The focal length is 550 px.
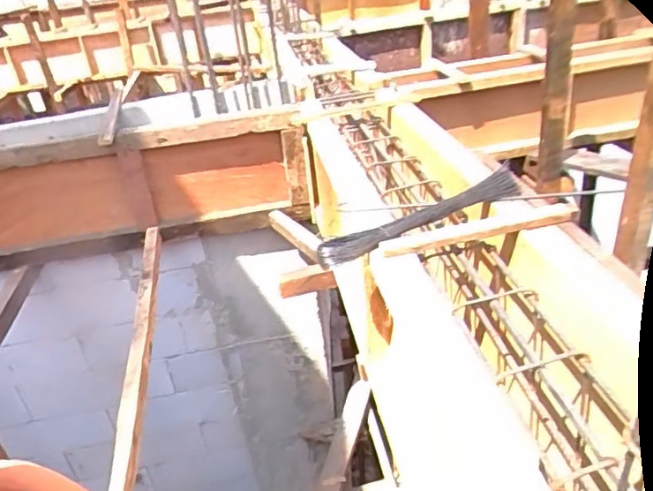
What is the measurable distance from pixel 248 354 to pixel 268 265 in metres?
0.488

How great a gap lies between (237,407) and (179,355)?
38.9cm

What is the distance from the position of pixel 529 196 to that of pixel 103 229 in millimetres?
1539

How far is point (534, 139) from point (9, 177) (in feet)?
5.894

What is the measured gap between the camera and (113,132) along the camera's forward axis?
1.869 metres

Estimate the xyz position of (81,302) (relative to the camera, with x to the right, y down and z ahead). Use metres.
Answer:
(-0.953, 0.222, 2.159)

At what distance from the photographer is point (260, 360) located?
242.2cm

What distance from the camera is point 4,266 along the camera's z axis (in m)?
2.021

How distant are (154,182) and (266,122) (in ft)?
1.526

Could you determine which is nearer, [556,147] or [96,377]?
[556,147]

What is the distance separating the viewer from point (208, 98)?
1.913 metres

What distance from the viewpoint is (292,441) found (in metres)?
2.639

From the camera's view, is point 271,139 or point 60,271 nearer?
point 271,139

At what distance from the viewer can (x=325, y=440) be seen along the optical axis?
257.1 cm

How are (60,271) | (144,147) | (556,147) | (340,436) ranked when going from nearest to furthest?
(556,147), (144,147), (60,271), (340,436)

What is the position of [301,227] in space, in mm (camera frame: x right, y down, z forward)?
(-89, -64, 1955)

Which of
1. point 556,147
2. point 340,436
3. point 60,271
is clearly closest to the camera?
point 556,147

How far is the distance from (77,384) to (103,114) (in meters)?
1.064

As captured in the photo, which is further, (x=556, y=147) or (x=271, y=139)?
(x=271, y=139)

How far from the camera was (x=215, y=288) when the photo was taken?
218.4cm

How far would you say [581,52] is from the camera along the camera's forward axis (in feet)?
5.753

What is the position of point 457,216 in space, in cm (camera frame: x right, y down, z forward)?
(26.9, -5.9, 114.0)

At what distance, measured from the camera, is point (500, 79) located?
5.864 feet
